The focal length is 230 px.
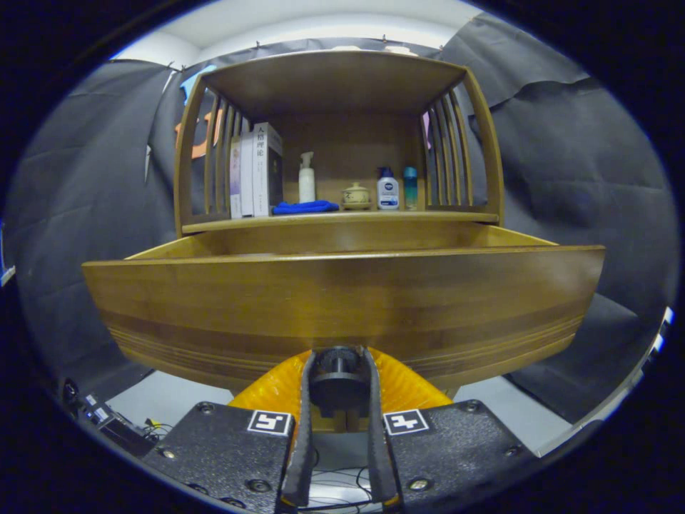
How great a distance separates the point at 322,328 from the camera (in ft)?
0.459

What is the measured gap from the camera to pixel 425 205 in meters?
0.651

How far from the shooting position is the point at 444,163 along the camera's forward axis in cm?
48.7

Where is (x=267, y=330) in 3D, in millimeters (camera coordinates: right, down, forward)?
(-50, 55, 140)

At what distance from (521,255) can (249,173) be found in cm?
53.8

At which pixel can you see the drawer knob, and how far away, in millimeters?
(337,382), 99 millimeters

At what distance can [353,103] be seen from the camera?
52.0 cm

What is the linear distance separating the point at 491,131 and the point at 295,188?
0.538 m

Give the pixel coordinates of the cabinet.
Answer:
(337,92)

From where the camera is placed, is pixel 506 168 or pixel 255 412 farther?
pixel 506 168

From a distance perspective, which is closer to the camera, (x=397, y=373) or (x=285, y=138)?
(x=397, y=373)

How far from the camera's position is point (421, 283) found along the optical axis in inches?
5.31

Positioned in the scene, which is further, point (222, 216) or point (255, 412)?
point (222, 216)

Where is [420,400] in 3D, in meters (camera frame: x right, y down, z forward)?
(0.034, 0.072, 0.077)

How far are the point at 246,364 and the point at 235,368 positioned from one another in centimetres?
1.4

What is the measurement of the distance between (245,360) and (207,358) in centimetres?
3.7

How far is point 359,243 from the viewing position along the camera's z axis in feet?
1.206

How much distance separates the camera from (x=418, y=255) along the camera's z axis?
0.131 m

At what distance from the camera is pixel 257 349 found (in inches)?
5.62
